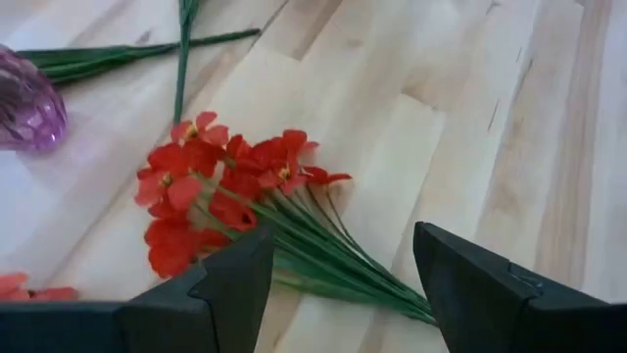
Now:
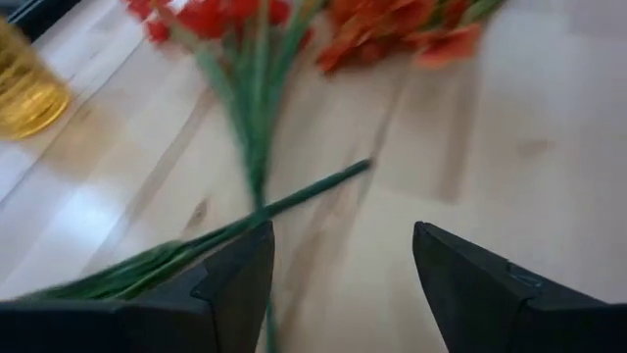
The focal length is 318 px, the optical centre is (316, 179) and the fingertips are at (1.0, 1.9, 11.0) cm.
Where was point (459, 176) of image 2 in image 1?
[310, 46]
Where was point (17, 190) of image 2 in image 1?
out of view
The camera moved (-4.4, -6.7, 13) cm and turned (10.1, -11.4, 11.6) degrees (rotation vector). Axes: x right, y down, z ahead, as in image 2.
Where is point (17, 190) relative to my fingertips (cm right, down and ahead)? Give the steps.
Same point in image 1: out of view, so can't triangulate
Depth ≈ 20.7 cm
Right of the camera ≈ -19.7 cm
Down from the camera ≈ 0.8 cm
From the fingertips = (right, down, depth) - fingertips = (-19.7, 0.8, 20.7) - (1.0, 1.9, 11.0) = (-20.7, -1.1, 9.7) cm
Is that point where the fingertips would close? no
